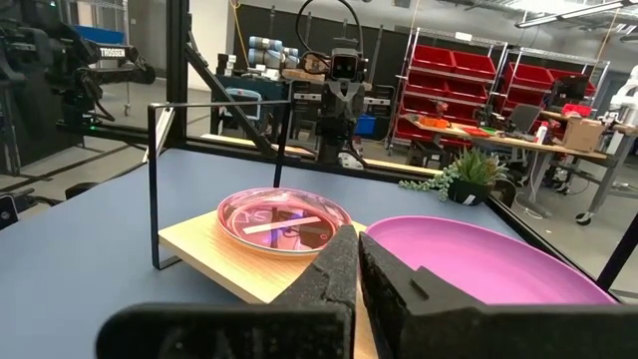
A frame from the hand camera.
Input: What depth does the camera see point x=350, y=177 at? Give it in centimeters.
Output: 73.8 cm
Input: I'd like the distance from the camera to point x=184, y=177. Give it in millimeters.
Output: 598 mm
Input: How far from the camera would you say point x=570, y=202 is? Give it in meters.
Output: 3.345 m
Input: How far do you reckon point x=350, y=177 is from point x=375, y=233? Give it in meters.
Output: 0.436 m
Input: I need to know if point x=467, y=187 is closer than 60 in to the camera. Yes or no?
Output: yes
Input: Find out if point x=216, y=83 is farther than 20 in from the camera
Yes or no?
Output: yes
